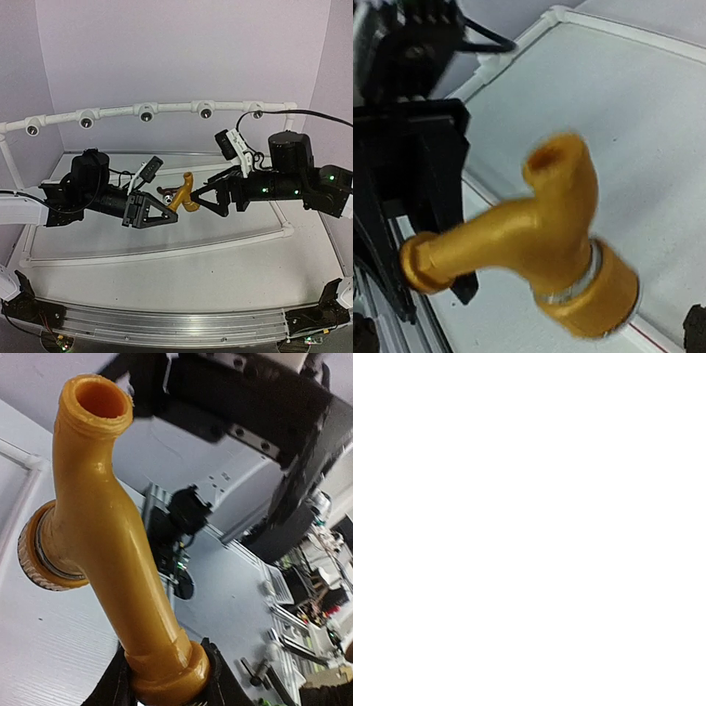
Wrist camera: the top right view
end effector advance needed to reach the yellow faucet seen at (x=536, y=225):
2 centimetres
